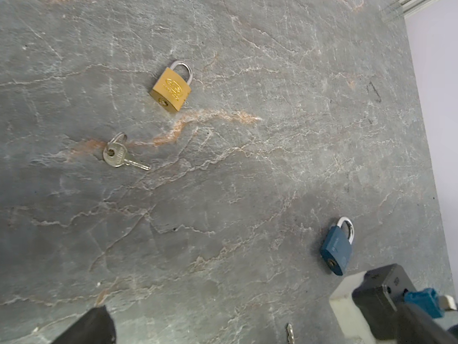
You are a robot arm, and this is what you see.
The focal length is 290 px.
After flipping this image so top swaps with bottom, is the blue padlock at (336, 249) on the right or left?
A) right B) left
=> A
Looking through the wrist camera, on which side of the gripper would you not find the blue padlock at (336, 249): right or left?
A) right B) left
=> B
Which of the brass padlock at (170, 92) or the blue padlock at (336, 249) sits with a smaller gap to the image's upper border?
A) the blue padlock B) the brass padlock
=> B
